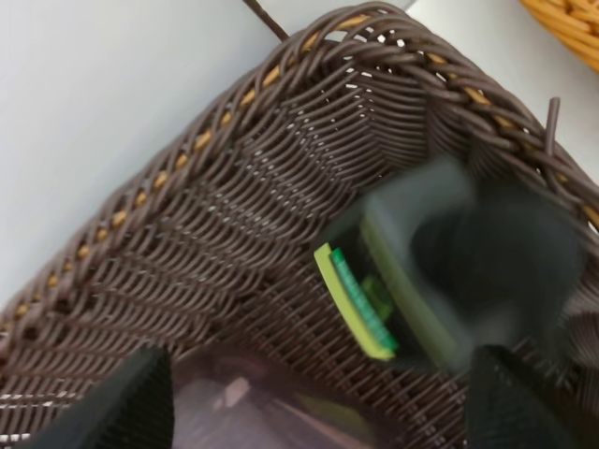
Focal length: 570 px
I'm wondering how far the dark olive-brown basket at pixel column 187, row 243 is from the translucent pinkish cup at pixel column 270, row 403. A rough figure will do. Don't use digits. eight centimetres
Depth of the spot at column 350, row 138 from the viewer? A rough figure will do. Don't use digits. twenty-four centimetres
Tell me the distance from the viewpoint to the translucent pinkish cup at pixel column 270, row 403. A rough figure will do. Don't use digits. twenty-seven centimetres
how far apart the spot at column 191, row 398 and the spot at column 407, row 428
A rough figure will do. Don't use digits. ten centimetres
